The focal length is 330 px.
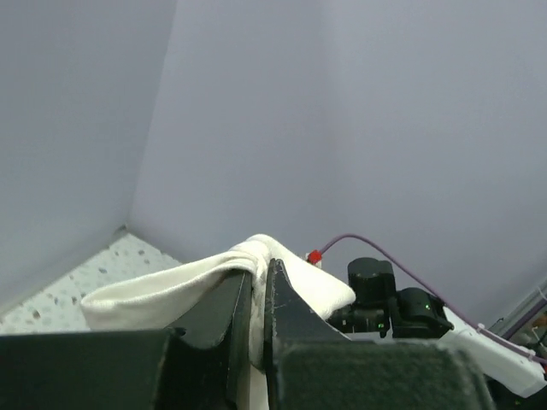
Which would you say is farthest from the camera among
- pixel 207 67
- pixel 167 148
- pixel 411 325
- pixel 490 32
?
pixel 167 148

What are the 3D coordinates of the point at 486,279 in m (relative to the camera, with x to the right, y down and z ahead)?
(0.509, 0.176, 0.808)

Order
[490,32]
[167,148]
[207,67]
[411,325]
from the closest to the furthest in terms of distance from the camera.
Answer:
[411,325], [490,32], [207,67], [167,148]

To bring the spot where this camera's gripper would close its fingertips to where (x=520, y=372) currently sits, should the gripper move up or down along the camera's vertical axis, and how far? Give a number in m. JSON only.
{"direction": "down", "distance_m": 0.229}

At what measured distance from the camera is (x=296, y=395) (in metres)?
0.030

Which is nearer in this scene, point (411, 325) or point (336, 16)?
point (411, 325)

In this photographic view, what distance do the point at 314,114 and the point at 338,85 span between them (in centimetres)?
8.2

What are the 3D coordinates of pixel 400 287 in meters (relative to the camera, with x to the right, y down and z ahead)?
(0.314, 0.206, 0.859)

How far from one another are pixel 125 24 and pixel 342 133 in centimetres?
49.4

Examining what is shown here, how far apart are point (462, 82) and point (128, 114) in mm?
733

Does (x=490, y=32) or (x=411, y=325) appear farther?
(x=490, y=32)

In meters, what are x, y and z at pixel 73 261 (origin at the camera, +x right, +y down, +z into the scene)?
(-0.512, 0.135, 0.824)

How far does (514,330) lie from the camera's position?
80.0 centimetres

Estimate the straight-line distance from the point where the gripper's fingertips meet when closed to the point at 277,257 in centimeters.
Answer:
0.8

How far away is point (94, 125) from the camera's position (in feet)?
2.259

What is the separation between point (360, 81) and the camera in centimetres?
71.6

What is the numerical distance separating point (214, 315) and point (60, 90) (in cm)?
64.7

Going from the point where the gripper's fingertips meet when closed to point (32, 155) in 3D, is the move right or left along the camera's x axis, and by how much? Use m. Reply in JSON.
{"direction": "left", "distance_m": 0.424}

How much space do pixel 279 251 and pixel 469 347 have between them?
0.501 m

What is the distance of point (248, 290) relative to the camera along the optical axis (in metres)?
0.103

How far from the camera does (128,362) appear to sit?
31 millimetres

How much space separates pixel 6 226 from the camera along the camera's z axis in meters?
0.600

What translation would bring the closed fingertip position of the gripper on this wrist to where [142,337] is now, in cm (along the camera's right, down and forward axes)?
(-0.6, -1.1, -11.5)

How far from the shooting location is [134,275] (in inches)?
34.08

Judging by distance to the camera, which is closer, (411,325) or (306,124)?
(411,325)

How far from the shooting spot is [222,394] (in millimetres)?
60

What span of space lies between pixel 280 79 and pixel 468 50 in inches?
15.14
